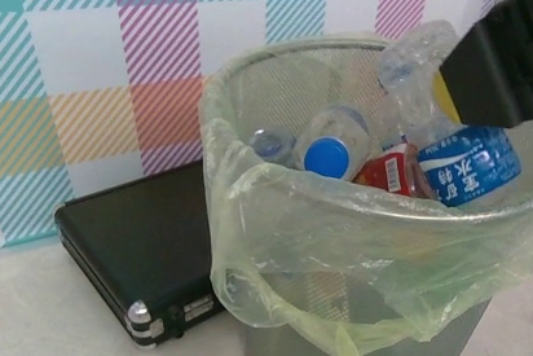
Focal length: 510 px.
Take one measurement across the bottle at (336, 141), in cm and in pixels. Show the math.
True size ≈ 5.6 cm
Opposite edges: (303, 130), (370, 152)
Apparent size = √((370 - 303)² + (152 - 130)²) = 71 px
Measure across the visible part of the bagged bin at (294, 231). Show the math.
True size ≈ 22.3 cm
Opposite edges: (202, 131), (526, 275)
Apparent size = √((526 - 202)² + (275 - 131)²) = 355 px
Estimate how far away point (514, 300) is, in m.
0.642
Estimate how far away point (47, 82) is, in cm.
54.1
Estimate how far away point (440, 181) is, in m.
0.356
